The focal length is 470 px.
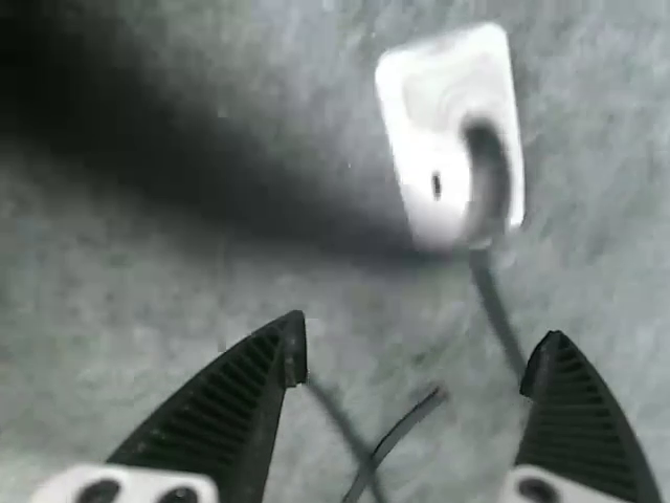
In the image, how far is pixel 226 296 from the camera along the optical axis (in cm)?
16.2

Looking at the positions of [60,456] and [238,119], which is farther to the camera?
[60,456]

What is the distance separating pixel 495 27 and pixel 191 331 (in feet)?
0.45

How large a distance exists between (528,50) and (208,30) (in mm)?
84

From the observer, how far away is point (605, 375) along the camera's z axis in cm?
17.0

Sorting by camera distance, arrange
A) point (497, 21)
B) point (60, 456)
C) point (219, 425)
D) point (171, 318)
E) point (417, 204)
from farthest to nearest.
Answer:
point (60, 456)
point (171, 318)
point (417, 204)
point (497, 21)
point (219, 425)

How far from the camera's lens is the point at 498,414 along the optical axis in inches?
7.04

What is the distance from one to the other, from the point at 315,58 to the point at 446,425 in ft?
0.46

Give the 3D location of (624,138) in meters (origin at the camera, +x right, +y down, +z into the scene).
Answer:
(0.078, -0.032, 0.132)

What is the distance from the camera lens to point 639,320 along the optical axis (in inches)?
6.25

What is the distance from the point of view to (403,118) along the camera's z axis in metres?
0.13

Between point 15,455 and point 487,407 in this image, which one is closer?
point 487,407

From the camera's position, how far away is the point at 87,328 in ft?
0.56

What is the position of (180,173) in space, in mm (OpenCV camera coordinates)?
(-50, -24, 144)

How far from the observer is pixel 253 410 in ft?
0.31

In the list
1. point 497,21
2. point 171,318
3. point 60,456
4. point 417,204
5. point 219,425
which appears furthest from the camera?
point 60,456

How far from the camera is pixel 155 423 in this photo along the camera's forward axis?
86 millimetres

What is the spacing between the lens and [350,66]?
5.03 inches

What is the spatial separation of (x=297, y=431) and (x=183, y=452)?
111 mm

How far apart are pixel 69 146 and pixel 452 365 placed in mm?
144

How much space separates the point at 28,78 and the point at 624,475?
6.69 inches

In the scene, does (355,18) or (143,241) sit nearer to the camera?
(355,18)

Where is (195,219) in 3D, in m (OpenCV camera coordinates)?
(-0.048, -0.010, 0.150)
